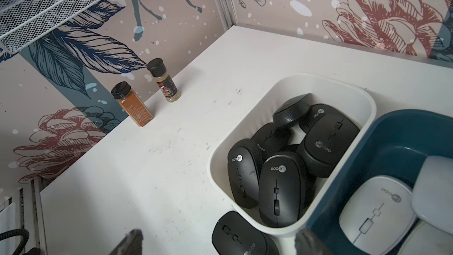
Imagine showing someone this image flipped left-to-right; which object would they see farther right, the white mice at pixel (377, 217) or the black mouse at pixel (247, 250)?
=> the black mouse
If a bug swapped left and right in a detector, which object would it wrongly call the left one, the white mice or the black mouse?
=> the white mice
